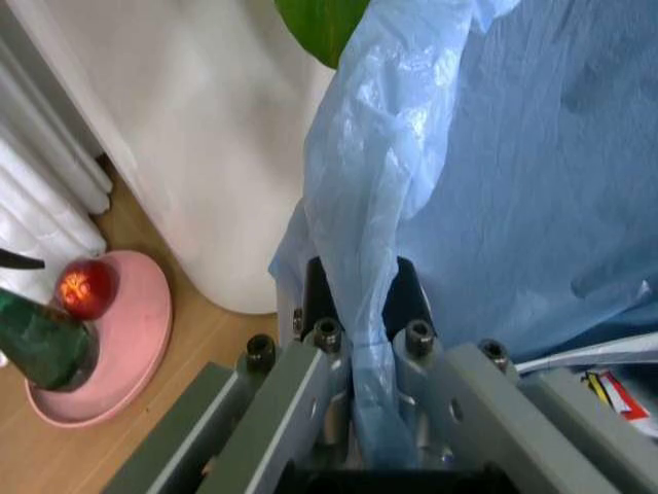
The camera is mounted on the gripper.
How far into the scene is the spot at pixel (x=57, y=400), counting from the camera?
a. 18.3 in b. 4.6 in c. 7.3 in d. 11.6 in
a

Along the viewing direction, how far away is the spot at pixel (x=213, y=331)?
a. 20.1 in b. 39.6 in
a

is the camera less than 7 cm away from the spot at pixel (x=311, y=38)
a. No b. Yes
a

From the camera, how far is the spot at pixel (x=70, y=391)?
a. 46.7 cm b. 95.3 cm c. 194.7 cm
a

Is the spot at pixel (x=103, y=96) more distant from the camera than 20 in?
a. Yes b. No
b

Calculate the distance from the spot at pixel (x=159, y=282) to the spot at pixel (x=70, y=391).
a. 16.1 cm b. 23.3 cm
a

